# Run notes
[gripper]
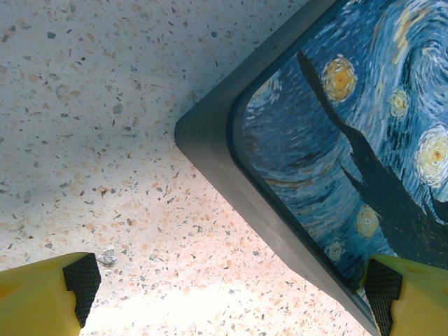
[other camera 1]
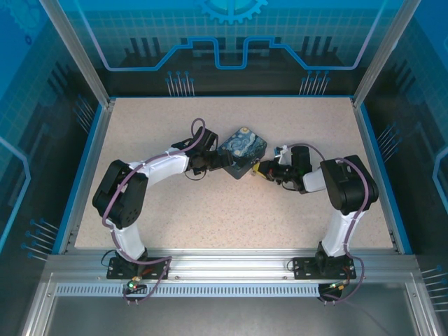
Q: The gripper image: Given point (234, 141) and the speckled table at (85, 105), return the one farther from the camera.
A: speckled table at (85, 105)
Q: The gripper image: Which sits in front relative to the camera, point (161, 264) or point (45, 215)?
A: point (45, 215)
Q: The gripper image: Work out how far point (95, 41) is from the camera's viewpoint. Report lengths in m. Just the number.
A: 0.120
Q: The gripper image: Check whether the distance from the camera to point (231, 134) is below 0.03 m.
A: nope
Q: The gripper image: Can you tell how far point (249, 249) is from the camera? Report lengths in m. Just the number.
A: 0.160
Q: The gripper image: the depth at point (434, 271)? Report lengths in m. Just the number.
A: 0.075
